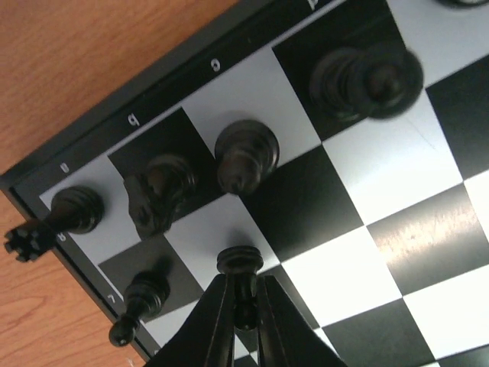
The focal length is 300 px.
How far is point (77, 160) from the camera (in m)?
0.102
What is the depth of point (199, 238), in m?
0.106
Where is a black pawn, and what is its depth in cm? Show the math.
Location: (147, 293)
Edges: (111, 342), (159, 279)
Span in the image = √((159 - 111)² + (342 - 279)²) = 79 px
Physical span ≈ 2.6 cm
Depth = focal length × physical span / span in the image = 300 × 2.6 / 79 = 9.9 cm
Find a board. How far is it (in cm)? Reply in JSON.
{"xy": [367, 223], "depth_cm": 9.8}
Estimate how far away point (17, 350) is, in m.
0.159
